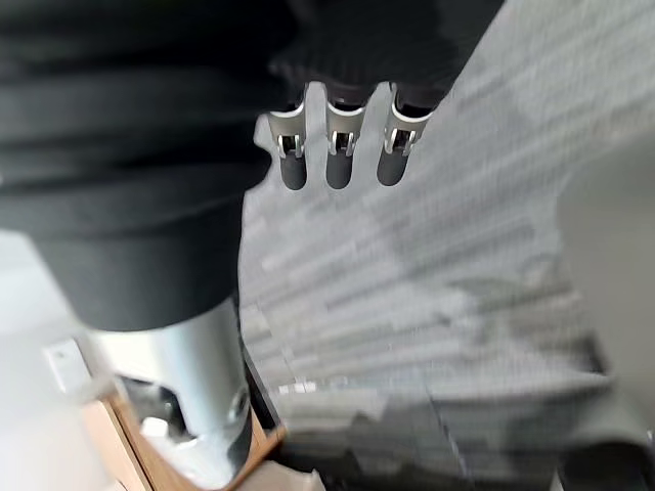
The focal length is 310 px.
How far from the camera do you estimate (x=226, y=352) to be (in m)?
0.074

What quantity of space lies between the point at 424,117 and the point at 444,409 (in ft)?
2.318

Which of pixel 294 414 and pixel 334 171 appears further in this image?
pixel 294 414

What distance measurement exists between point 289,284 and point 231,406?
2.533ft

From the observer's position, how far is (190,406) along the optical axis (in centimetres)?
7.0

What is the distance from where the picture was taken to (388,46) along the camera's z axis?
0.200 feet

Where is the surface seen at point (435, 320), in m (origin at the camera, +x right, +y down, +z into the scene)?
(0.237, 0.129, 0.631)

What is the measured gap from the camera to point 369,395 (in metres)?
0.780

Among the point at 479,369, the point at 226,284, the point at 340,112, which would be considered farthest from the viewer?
the point at 479,369

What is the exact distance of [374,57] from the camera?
63 mm

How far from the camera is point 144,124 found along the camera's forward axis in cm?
4.4

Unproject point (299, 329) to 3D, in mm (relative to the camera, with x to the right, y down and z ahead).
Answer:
(-56, 204, 873)

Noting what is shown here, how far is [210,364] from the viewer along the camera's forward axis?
2.76 inches

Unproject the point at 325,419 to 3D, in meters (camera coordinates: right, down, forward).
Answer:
(0.020, 0.474, 0.902)

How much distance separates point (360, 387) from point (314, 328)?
188mm

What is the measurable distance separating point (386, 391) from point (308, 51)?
2.611ft

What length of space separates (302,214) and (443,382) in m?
0.490

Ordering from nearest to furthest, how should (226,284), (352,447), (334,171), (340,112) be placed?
(226,284)
(340,112)
(334,171)
(352,447)

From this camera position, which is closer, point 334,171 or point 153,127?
point 153,127

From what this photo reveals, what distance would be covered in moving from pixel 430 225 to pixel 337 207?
0.684 ft

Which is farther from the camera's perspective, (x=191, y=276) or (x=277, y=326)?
(x=277, y=326)

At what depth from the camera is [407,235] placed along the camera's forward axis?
2.028 ft

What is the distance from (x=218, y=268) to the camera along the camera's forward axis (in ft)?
0.217
